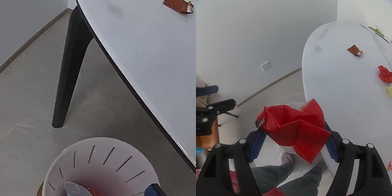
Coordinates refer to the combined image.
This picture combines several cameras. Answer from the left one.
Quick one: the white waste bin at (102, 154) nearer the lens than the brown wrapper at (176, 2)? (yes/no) no
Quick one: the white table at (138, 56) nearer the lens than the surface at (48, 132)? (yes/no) yes
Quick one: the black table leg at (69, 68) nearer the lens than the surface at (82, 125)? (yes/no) yes
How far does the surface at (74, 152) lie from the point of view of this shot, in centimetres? about 48.4 centimetres
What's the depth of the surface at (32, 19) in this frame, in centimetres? about 117.4 centimetres
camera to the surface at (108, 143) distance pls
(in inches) about 19.5 inches
